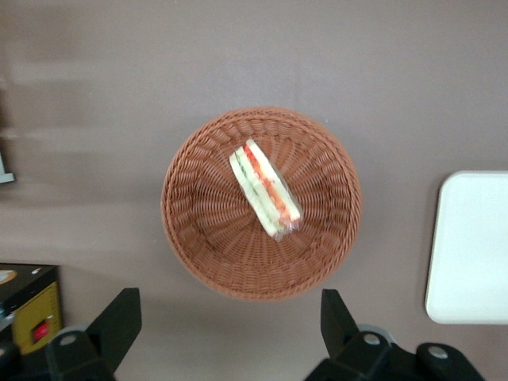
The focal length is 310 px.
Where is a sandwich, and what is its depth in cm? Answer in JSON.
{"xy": [263, 189], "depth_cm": 39.8}
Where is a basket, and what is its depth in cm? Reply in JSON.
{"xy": [191, 229], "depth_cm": 49.2}
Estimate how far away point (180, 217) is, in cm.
47.4
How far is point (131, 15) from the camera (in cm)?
45.0
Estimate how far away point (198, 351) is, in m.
0.561
